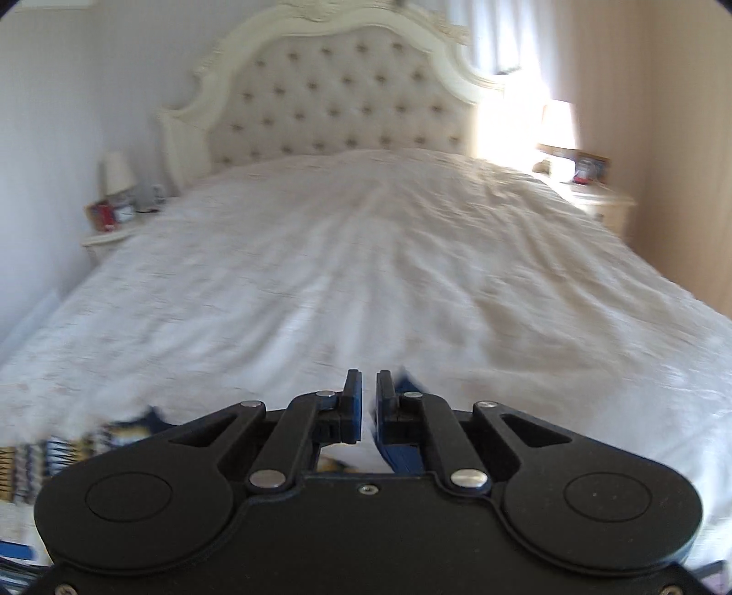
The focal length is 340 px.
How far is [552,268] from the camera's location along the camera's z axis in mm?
658

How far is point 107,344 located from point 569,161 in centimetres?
186.2

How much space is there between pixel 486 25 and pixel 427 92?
0.493 meters

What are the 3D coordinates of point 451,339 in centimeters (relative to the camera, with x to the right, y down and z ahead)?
(12.9, 5.9, 52.5)

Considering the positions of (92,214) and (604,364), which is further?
(92,214)

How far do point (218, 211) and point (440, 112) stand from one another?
1.052m

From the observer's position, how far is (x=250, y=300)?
2.211 feet

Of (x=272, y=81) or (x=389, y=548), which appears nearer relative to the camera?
(x=389, y=548)

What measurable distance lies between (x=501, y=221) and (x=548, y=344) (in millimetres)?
538

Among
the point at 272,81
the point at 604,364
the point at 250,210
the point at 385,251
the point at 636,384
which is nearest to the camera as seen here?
the point at 636,384

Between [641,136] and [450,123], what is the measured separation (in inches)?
46.51

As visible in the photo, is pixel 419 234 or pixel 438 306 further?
pixel 419 234

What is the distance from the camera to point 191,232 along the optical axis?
3.296 feet

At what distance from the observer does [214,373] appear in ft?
1.665

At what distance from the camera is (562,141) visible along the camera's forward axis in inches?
51.77

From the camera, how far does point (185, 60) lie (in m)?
1.223

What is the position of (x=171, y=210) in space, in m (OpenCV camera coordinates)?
(-0.791, -0.365, 1.163)

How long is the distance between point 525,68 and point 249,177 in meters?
1.403

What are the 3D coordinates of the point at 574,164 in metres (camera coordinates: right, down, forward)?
(0.989, -0.660, 1.331)

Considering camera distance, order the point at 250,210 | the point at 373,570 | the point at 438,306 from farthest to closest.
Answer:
the point at 250,210, the point at 438,306, the point at 373,570

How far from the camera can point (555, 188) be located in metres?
1.056

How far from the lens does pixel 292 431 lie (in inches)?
2.95

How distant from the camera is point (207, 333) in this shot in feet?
1.946
